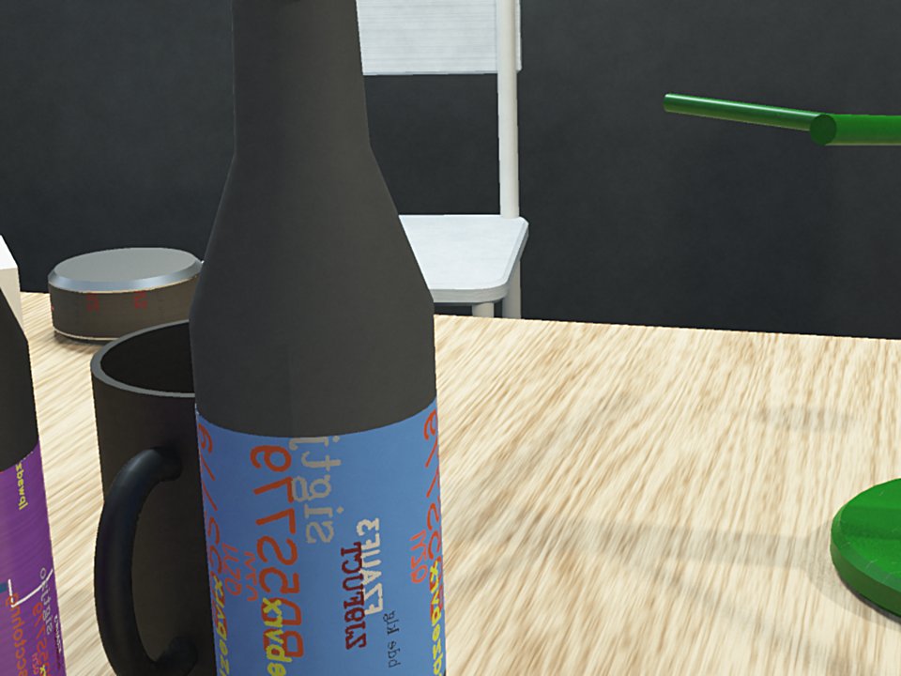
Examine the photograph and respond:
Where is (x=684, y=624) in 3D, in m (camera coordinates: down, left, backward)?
(0.094, -0.077, -0.511)

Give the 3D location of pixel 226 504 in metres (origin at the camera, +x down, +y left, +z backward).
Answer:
(0.040, 0.054, -0.373)

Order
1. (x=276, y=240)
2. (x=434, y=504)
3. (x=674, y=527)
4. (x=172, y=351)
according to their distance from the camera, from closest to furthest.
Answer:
(x=276, y=240), (x=434, y=504), (x=172, y=351), (x=674, y=527)

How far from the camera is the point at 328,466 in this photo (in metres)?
0.36

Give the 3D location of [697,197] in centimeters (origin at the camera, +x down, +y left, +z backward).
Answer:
(-27.5, -48.5, -305.1)

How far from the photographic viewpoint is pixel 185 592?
1.454 ft

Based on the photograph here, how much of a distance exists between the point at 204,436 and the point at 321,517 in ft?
0.12

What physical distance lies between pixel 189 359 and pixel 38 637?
0.497 ft

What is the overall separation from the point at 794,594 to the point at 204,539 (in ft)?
0.69

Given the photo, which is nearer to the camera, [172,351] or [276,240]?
[276,240]

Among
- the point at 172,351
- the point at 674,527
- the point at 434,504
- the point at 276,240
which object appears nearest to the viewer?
the point at 276,240

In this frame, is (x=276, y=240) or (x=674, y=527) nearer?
(x=276, y=240)

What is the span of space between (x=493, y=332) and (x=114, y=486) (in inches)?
17.39

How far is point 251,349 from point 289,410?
17 millimetres

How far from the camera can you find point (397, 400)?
14.40 inches

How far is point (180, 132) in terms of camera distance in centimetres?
315.0

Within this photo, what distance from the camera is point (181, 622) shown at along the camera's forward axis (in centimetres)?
44.6

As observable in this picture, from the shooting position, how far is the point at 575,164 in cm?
306.3

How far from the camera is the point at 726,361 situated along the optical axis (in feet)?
2.54

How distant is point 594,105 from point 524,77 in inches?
5.80

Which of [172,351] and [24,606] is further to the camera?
[172,351]

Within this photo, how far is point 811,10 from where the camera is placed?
9.581 ft

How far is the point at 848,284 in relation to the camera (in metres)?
3.06
